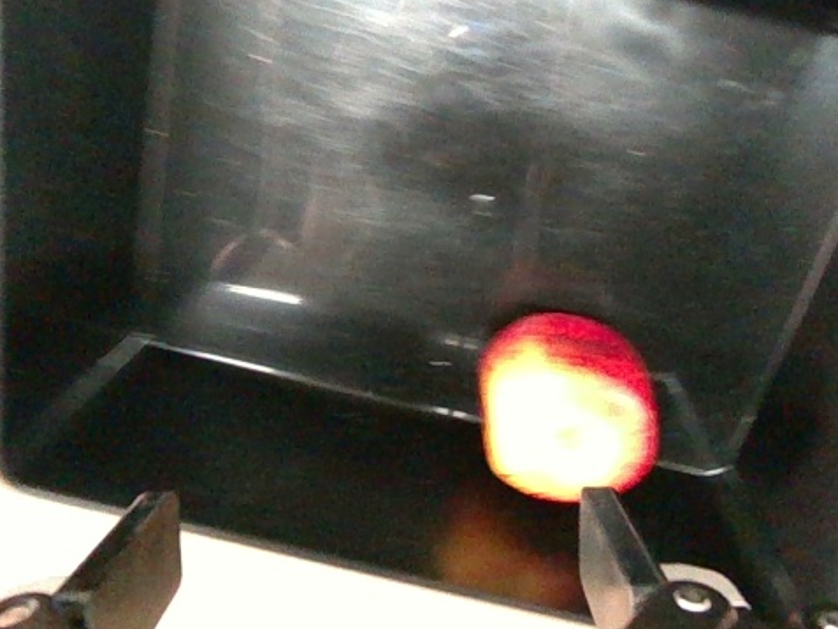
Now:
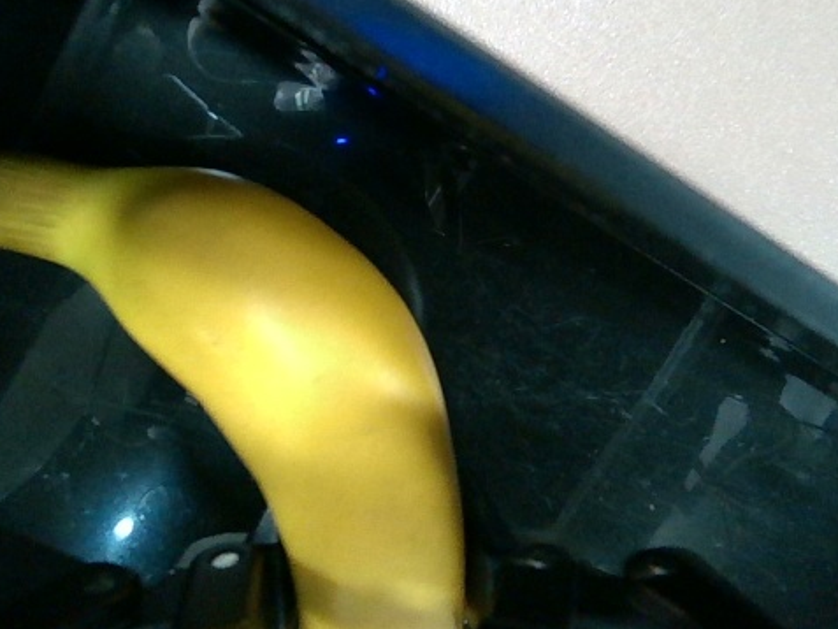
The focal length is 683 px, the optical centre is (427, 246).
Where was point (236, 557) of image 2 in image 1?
on the gripper
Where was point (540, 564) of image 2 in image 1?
on the gripper
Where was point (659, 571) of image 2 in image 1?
on the gripper
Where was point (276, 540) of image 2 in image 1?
on the gripper
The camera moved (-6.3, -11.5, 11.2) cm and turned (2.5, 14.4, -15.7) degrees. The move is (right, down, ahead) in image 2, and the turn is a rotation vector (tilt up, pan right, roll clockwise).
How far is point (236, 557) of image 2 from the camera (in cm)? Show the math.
Same point in image 1: it moves with the camera, so can't triangulate
Estimated depth ≈ 11.8 cm
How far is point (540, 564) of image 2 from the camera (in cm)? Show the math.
Same point in image 1: it moves with the camera, so can't triangulate
Estimated depth ≈ 11.7 cm
